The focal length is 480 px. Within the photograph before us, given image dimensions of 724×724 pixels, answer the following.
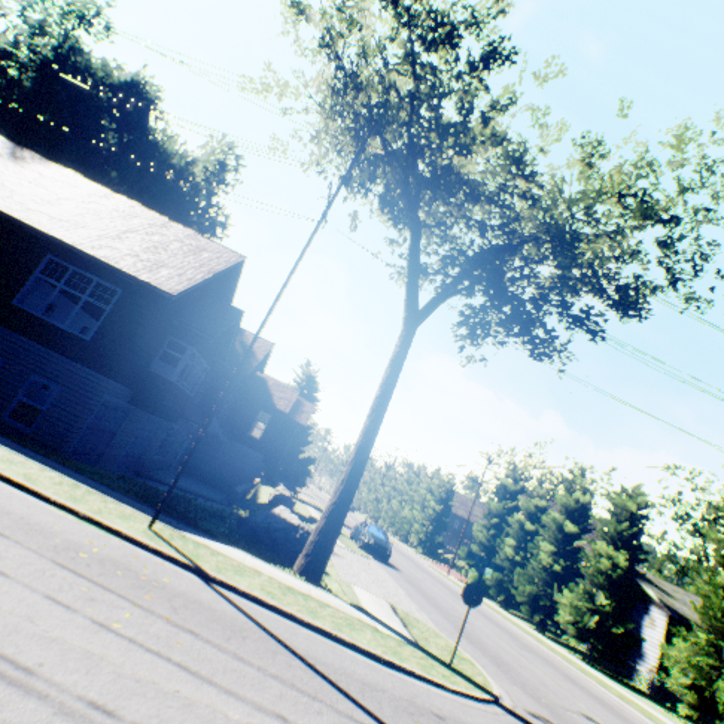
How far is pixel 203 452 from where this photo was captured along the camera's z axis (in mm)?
34826

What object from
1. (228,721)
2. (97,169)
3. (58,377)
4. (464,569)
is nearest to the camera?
(228,721)

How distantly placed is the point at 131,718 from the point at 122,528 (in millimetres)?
5713

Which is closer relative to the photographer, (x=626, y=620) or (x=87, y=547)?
(x=87, y=547)

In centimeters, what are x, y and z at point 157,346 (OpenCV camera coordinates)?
(-811, -67, 1871)

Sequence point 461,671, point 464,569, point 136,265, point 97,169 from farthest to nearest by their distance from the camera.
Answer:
1. point 464,569
2. point 97,169
3. point 136,265
4. point 461,671

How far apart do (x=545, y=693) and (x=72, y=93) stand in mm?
46176

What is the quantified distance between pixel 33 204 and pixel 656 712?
3227 centimetres

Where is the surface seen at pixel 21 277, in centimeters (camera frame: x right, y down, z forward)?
(-1169, -293, 1607)

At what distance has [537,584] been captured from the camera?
35.4 meters

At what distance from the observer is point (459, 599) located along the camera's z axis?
29.0 metres

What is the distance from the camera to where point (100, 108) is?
39838mm

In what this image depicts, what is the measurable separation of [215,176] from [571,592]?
4275 cm

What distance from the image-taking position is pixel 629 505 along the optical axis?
99.0 feet

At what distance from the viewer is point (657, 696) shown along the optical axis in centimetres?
2821

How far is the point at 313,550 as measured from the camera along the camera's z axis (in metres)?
13.6

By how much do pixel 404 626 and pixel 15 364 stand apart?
14505 millimetres

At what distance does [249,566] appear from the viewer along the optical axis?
11294 mm

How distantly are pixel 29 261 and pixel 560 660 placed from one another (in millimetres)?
28155

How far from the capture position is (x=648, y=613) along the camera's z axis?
3050cm

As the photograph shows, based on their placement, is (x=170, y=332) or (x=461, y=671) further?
(x=170, y=332)

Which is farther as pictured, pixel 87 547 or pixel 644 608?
pixel 644 608

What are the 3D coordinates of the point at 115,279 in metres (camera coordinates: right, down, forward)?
(-8.71, -2.96, 16.56)
